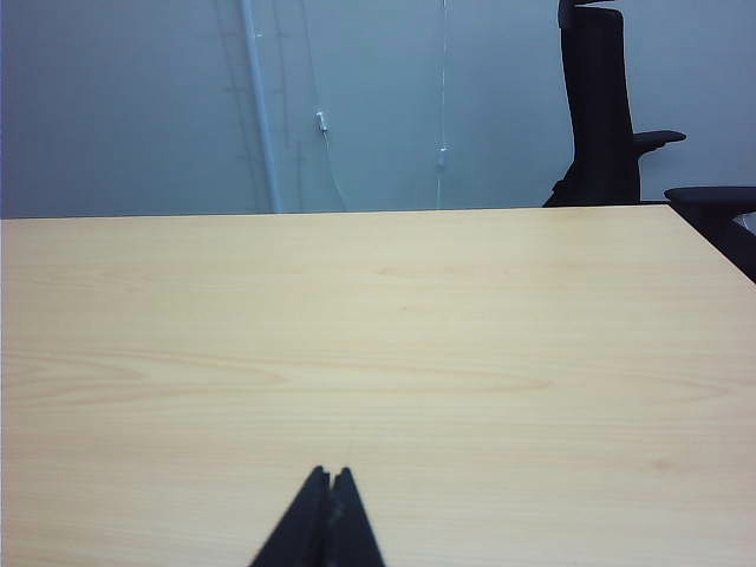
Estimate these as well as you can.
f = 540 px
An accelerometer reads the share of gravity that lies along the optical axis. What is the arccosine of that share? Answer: 63°
